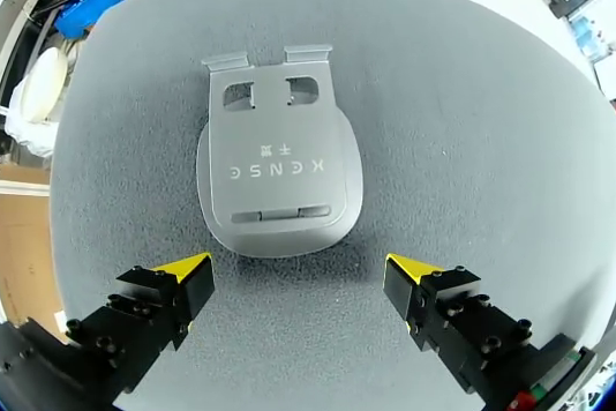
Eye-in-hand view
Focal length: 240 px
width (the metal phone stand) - 8 cm
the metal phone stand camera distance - 10 cm
